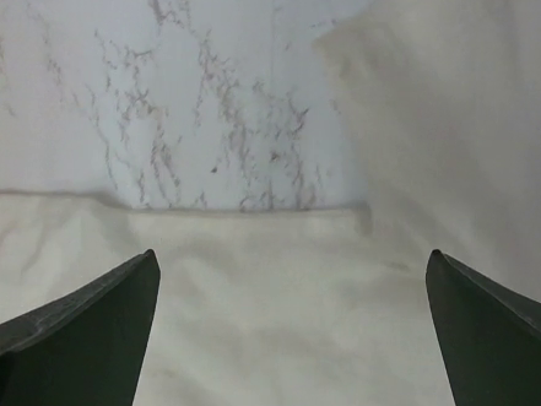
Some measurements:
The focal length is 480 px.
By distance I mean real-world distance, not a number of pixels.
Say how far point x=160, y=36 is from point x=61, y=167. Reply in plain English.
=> Around 115 millimetres.
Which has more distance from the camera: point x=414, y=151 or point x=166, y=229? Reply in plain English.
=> Point x=166, y=229.
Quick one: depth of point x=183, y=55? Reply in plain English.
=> About 259 millimetres.
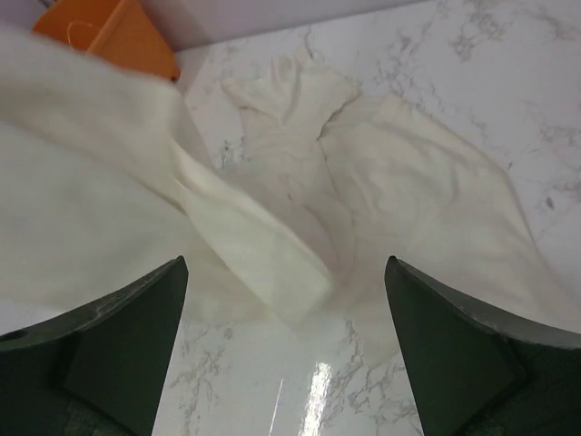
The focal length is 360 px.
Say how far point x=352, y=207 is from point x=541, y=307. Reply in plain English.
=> Around 209 millimetres.
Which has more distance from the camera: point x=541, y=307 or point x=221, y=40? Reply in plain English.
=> Point x=221, y=40.
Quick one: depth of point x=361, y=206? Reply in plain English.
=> About 423 millimetres.
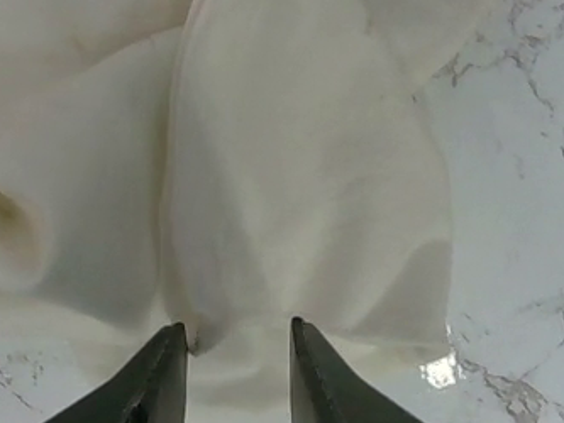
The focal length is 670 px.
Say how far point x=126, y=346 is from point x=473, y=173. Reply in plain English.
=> Around 118 millimetres.
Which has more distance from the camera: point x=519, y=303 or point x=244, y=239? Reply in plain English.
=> Point x=519, y=303.
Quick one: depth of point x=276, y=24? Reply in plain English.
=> About 169 millimetres.
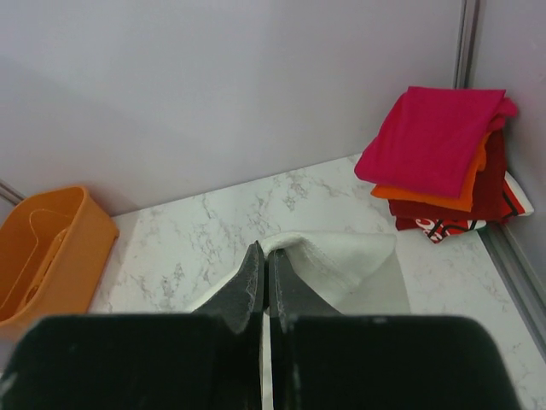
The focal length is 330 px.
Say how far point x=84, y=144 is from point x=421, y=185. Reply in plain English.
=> Around 773 millimetres.
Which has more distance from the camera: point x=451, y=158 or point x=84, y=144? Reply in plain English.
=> Point x=84, y=144.
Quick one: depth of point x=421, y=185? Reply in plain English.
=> About 542 millimetres.
